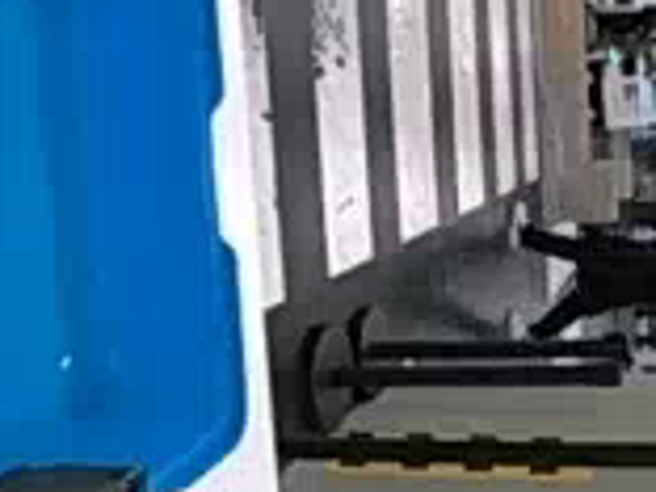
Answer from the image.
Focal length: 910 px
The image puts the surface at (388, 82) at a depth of 3.43 m.
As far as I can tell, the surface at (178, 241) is 0.55 m from the camera.
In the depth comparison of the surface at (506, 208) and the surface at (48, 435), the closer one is the surface at (48, 435).
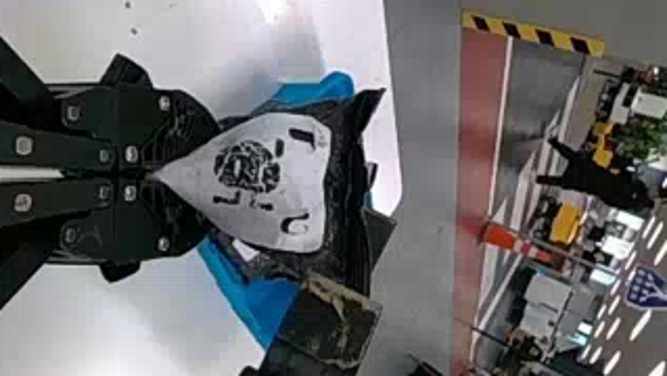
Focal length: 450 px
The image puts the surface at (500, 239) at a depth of 4.73 m.
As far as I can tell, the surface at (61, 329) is 0.42 m from the camera.
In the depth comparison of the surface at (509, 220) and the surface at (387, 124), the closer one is the surface at (387, 124).
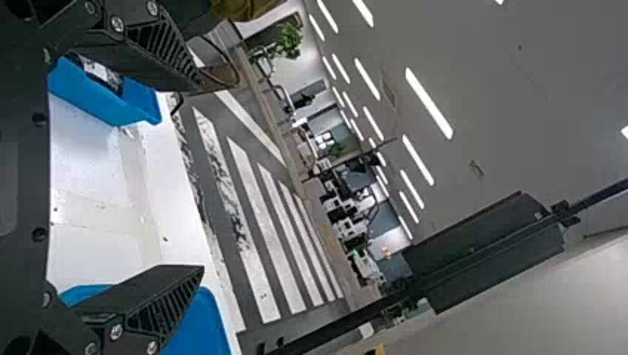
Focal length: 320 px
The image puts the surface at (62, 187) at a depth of 0.41 m.
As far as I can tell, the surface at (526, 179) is 3.27 m from the camera.
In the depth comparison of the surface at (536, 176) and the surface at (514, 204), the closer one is the surface at (514, 204).
